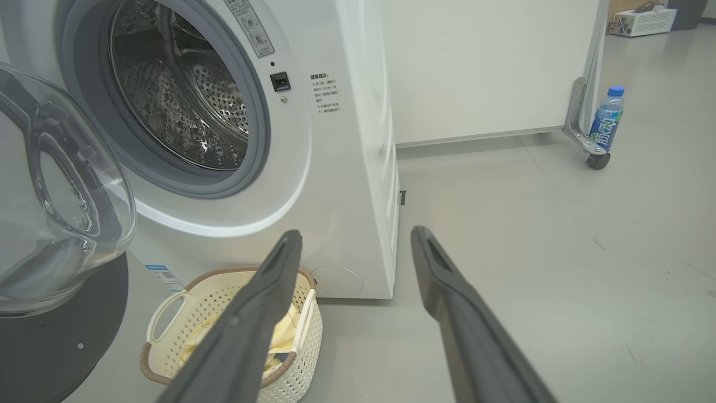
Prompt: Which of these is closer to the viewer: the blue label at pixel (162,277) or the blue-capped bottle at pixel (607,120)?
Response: blue label

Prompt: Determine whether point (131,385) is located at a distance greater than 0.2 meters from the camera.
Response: Yes

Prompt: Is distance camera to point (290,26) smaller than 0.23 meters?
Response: No

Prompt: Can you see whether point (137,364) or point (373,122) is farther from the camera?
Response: point (137,364)

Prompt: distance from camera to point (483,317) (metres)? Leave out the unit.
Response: 0.074

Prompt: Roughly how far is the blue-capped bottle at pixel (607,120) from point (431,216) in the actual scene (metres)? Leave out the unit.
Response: 0.641

